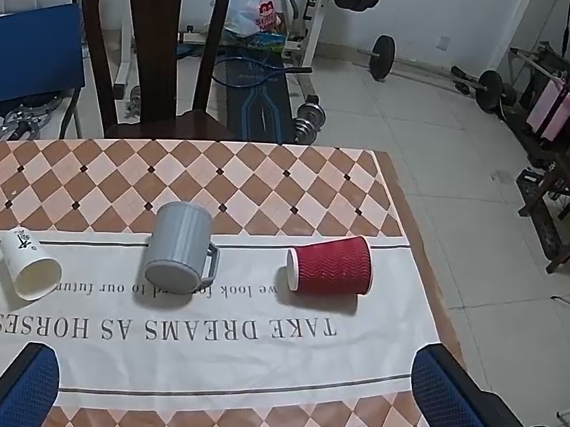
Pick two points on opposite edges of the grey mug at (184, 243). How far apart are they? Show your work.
Real span ≈ 12.4 cm
Opposite edges: (171, 294), (195, 204)
Span in the image = √((195 - 171)² + (294 - 204)²) = 93 px
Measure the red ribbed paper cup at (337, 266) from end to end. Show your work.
Real span ≈ 11.5 cm
Opposite edges: (286, 270), (371, 265)
Span in the image = √((371 - 286)² + (270 - 265)²) = 85 px
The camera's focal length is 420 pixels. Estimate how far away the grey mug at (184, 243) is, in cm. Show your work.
Depth = focal length × real span / span in the image = 420 × 12.4 / 93 = 56.0 cm
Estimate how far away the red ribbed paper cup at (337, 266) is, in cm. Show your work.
Depth = focal length × real span / span in the image = 420 × 11.5 / 85 = 56.8 cm
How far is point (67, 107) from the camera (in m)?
1.227
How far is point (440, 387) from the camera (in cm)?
9.6
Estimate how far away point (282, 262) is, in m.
0.619
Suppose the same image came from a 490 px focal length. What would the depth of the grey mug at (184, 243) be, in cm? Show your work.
Depth = focal length × real span / span in the image = 490 × 12.4 / 93 = 65.3 cm
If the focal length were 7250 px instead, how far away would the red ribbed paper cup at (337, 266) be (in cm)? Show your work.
Depth = focal length × real span / span in the image = 7250 × 11.5 / 85 = 980.9 cm
